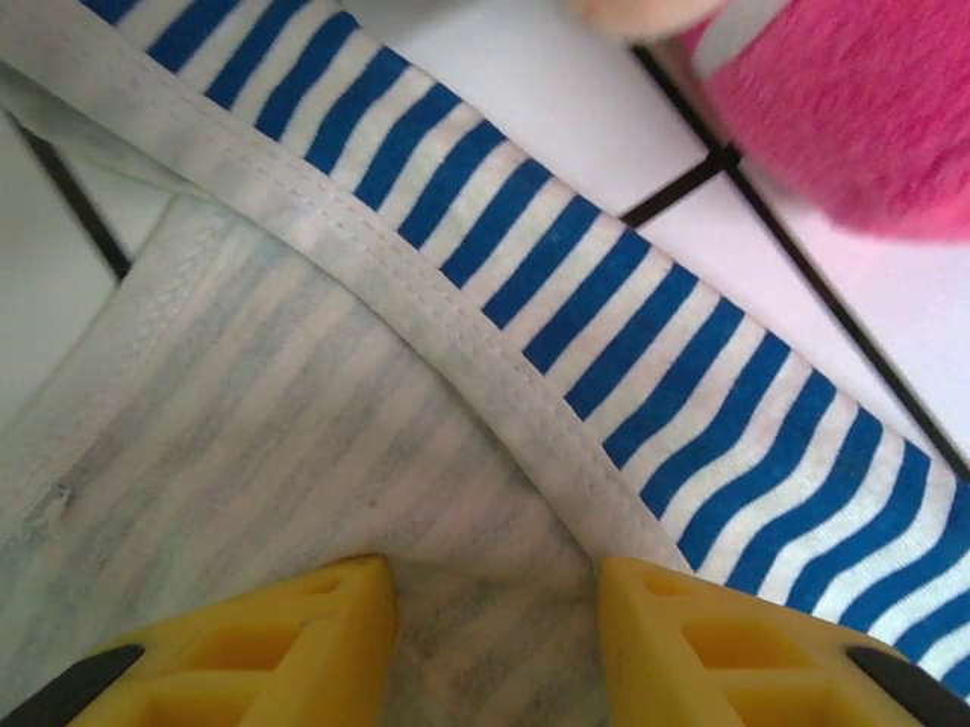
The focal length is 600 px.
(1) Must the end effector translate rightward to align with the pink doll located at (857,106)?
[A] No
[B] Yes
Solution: [B] Yes
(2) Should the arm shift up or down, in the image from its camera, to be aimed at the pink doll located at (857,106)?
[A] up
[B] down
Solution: [A] up
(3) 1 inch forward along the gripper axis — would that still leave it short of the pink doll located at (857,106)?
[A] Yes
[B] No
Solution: [B] No
